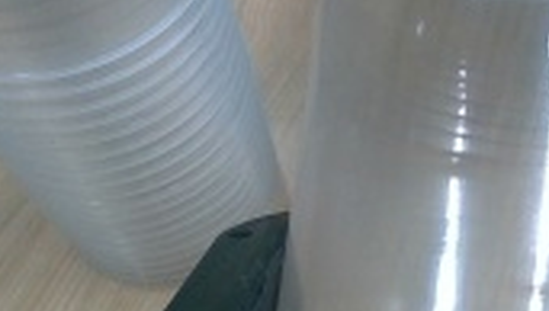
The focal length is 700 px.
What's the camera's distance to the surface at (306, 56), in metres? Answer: 0.270 m.
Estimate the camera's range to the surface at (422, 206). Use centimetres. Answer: 7.1 cm.
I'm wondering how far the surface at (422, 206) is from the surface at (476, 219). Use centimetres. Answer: 0.6 cm.
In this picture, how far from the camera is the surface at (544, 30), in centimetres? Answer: 7.1 cm.
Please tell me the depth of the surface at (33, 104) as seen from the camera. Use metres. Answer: 0.154 m.
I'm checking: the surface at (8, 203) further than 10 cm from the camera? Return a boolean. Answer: True
